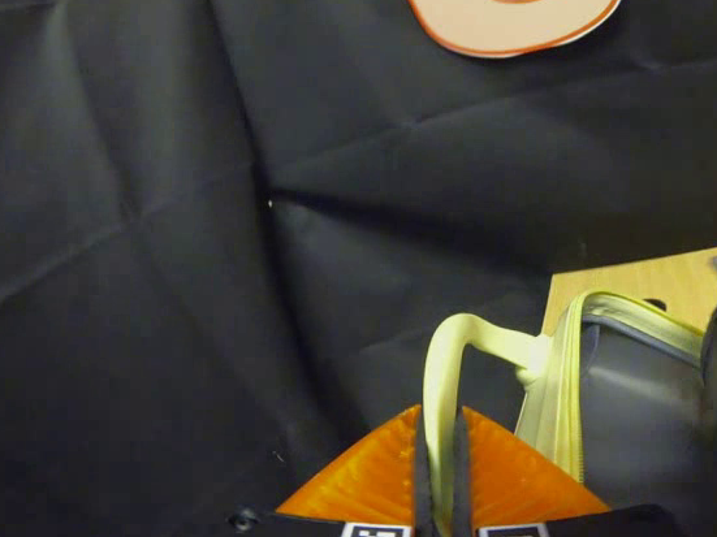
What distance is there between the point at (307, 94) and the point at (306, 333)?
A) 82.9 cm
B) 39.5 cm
B) 39.5 cm
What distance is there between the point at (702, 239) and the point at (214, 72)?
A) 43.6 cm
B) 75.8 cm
B) 75.8 cm
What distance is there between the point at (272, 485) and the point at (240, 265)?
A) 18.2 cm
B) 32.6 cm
B) 32.6 cm
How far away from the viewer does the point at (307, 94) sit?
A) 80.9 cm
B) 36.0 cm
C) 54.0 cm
C) 54.0 cm
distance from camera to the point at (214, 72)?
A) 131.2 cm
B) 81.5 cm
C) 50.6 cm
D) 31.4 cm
C) 50.6 cm
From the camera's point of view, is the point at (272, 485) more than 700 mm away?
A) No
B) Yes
A) No
